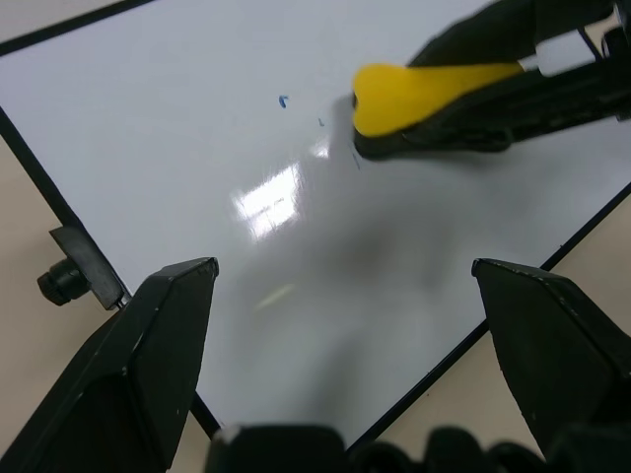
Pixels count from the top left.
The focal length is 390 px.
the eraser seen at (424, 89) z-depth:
6.0 inches
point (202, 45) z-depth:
6.3 inches
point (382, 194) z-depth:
6.6 inches
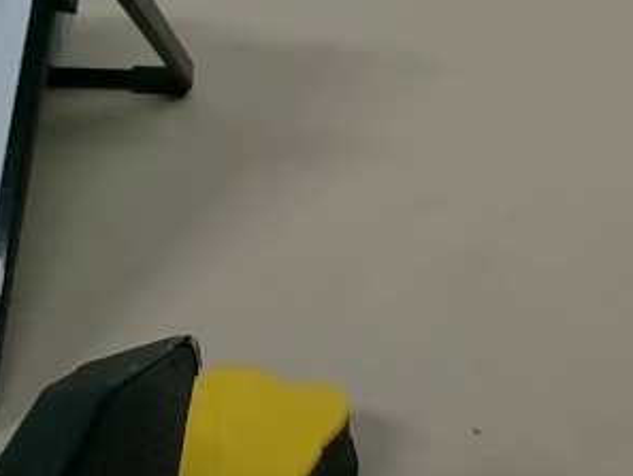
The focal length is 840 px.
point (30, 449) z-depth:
2.8 inches
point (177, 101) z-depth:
12.4 inches
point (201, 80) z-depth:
12.9 inches
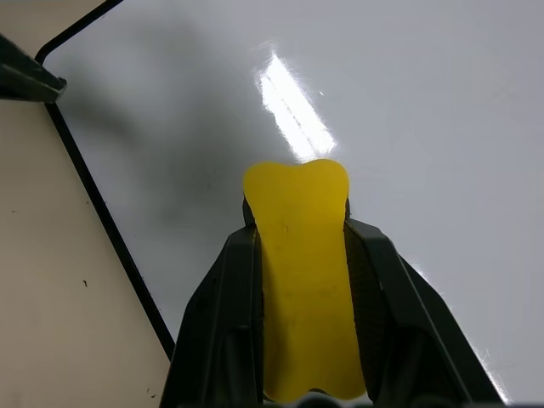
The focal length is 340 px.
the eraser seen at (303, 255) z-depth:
3.5 inches
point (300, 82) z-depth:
5.2 inches
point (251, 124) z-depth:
5.2 inches
